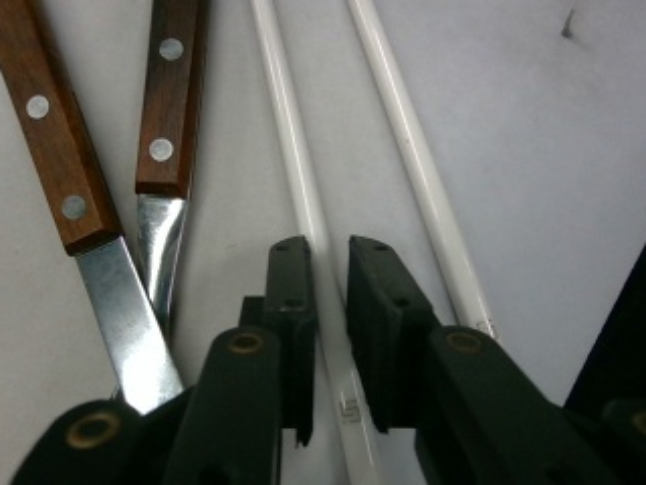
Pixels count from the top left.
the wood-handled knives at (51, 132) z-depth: 103 mm.
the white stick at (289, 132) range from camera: 118 mm.
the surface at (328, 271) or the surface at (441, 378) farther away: The surface at (328, 271).
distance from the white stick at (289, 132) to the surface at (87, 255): 60 mm.
